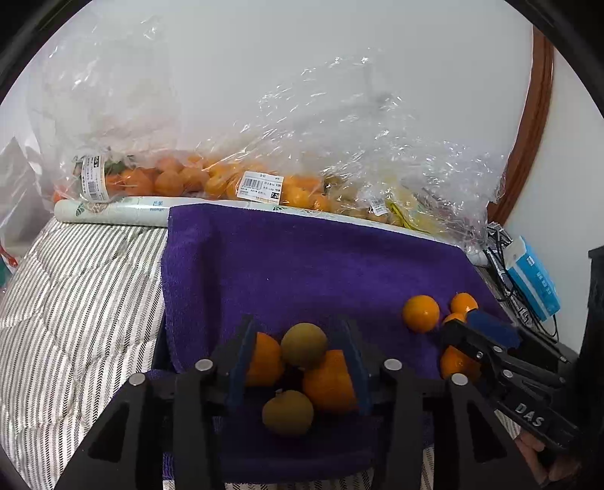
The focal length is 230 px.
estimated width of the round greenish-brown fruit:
2.5 cm
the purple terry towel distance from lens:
21.8 cm
